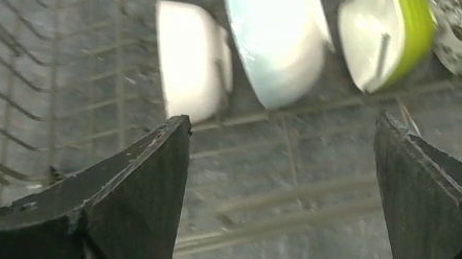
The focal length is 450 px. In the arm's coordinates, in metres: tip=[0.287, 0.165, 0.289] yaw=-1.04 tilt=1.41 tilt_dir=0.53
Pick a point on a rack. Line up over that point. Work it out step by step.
Rack: at (3, 83)
Going straight down, the gripper lands at: (287, 254)
Error right in the image ≈ -0.297 m
Error up in the image ≈ 0.168 m
Image right, in the arm's axes = (cos(yaw), sin(yaw)) = (cos(-1.04), sin(-1.04)) = (0.506, -0.862)
Image up, in the arm's axes = (-sin(yaw), cos(yaw)) = (0.862, 0.506)
Move = error right × image right + error up × image up = -0.297 × (0.506, -0.862) + 0.168 × (0.862, 0.506) = (-0.005, 0.341) m
Goal = tip + move = (0.287, 0.165) + (-0.005, 0.341) = (0.282, 0.506) m
Distance to move = √((-0.005)² + 0.341²) = 0.341 m
Lined up before moving (within 0.02 m)? 0.341 ≥ 0.02, so no
